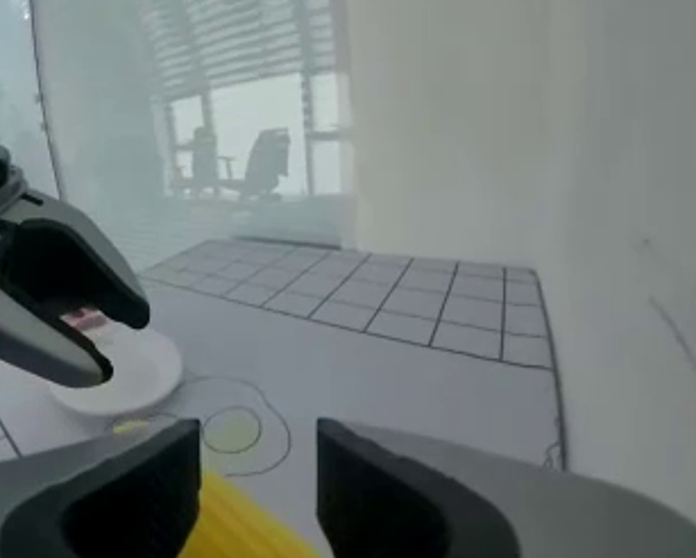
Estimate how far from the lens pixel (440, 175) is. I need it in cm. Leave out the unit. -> 49.3
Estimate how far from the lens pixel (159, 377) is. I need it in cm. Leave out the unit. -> 27.1
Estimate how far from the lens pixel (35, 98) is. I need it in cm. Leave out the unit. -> 77.0
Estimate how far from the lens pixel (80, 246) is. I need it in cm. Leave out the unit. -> 16.2
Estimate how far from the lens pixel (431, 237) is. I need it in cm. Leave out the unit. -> 53.1
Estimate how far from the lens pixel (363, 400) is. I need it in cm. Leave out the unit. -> 27.4
